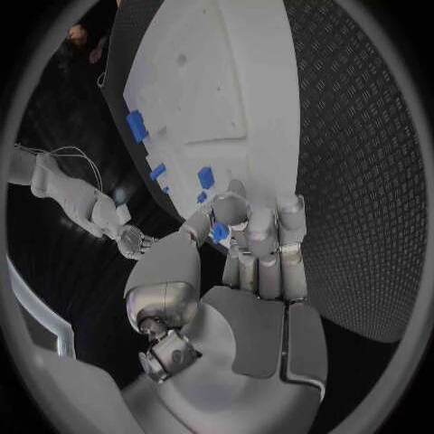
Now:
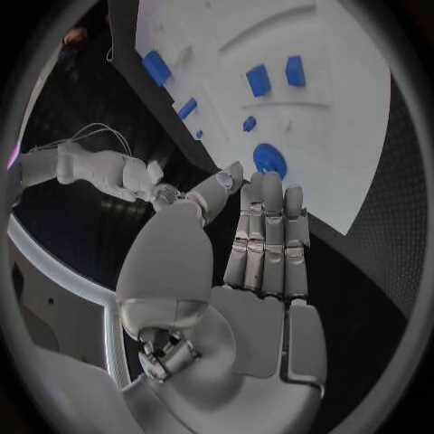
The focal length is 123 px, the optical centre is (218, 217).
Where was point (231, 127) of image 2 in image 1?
[190, 194]
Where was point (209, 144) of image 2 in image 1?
[173, 198]
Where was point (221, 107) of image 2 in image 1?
[183, 178]
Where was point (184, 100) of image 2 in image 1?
[157, 162]
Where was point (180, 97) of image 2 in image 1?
[154, 155]
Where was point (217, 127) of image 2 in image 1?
[179, 191]
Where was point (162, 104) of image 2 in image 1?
[137, 150]
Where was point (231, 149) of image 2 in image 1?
[190, 209]
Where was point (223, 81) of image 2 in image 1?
[186, 163]
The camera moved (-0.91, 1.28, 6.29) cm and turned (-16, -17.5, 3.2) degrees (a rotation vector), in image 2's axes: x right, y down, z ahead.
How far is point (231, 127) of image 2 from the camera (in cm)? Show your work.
Match in image 1: (190, 194)
Lens distortion: too large to triangulate
Depth ≈ 19.9 cm
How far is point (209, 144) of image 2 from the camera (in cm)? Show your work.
Match in image 1: (173, 198)
Lens distortion: too large to triangulate
Depth ≈ 32.6 cm
